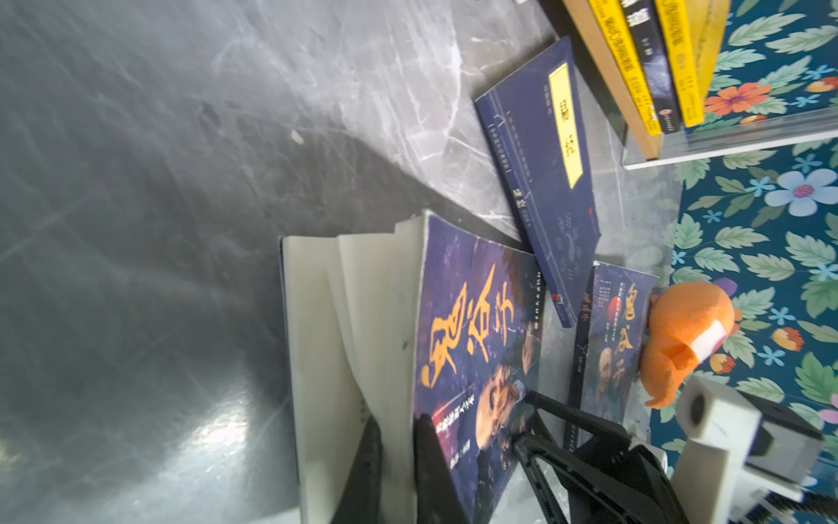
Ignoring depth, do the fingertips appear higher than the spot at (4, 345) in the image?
no
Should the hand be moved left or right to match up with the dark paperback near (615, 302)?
right
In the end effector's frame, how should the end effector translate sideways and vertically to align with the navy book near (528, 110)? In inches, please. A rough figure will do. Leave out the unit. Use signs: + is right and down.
[4, -3]
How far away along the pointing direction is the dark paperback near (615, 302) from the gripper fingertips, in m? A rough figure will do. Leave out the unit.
0.23
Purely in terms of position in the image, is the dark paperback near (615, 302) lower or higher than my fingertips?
higher
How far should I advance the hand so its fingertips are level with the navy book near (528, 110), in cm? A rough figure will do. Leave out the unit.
17
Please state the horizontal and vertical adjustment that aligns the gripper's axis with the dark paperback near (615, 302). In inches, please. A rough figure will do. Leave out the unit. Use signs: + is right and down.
[10, 4]
